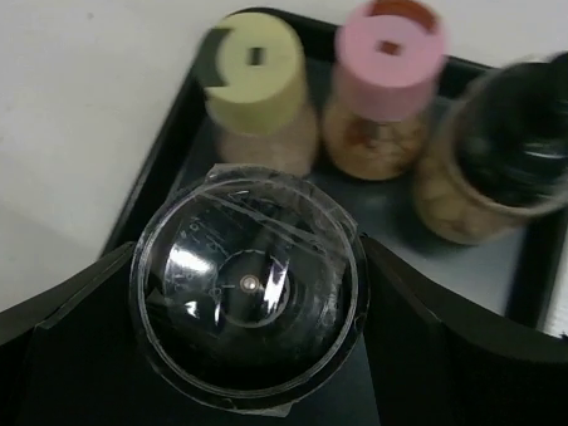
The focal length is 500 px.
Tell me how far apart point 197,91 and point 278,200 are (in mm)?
202

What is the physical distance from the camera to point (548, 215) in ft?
0.924

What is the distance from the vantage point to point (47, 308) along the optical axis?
93 millimetres

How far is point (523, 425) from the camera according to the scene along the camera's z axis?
56 millimetres

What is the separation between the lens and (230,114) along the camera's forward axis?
0.225m

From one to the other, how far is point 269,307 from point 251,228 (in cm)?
2.1

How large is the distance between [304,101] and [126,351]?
0.523 feet

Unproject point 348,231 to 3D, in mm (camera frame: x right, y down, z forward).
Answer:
(17, 5, 133)

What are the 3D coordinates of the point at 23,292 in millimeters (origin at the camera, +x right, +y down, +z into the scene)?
(-164, 50, 307)

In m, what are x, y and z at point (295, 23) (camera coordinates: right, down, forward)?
(0.008, -0.123, 0.316)

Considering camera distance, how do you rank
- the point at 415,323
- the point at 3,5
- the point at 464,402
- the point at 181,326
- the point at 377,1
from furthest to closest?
1. the point at 3,5
2. the point at 377,1
3. the point at 181,326
4. the point at 415,323
5. the point at 464,402

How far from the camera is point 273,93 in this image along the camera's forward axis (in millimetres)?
211

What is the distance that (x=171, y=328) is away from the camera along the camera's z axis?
0.127 metres

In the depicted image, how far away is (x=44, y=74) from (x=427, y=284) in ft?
1.102

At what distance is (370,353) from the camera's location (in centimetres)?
13.4

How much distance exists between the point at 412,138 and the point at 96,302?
200mm

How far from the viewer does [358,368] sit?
281mm

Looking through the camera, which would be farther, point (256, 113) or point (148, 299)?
point (256, 113)

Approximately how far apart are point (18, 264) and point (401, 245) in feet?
0.790

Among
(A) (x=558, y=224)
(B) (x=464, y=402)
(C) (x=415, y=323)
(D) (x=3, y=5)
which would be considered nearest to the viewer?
(B) (x=464, y=402)

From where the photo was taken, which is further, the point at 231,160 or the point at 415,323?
the point at 231,160

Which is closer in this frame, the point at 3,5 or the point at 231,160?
the point at 231,160

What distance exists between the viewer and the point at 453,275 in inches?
11.46
